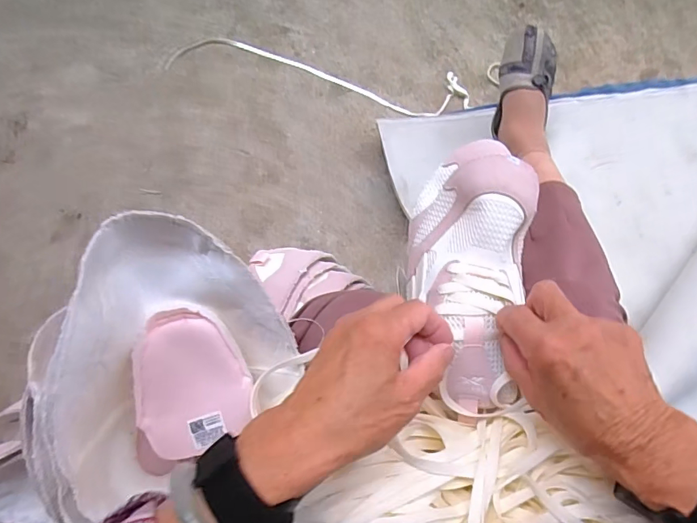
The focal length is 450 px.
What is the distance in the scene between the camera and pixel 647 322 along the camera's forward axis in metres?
0.632

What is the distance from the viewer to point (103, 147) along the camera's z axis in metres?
0.850

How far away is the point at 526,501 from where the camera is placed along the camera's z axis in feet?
1.041

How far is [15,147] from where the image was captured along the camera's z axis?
90.1cm

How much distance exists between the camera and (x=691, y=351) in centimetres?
59.7

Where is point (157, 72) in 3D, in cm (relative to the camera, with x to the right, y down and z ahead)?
(-36.8, -36.9, 91.4)

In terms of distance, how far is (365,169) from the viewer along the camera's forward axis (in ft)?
2.610

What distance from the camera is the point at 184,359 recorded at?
34.5 cm

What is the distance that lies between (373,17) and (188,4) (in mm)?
383

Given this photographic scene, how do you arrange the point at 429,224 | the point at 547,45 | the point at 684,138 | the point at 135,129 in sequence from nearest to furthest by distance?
the point at 429,224 < the point at 547,45 < the point at 684,138 < the point at 135,129

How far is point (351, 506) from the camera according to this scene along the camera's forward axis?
294 millimetres

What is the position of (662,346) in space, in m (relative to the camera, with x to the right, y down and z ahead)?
(0.462, 0.126, 0.617)

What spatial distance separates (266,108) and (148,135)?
0.722 feet

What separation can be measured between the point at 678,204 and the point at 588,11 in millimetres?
421

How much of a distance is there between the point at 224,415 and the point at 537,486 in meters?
0.241

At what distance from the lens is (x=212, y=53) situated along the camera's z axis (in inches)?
35.92

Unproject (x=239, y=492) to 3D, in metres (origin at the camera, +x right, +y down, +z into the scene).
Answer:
(-0.053, 0.113, 0.226)

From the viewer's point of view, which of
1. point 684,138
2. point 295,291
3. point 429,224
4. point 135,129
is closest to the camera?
point 429,224

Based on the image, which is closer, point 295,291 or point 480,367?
point 480,367

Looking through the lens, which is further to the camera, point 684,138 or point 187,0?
point 187,0

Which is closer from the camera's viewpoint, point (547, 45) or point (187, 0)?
point (547, 45)

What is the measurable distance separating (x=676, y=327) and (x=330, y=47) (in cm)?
77.3

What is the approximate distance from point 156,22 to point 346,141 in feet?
1.596
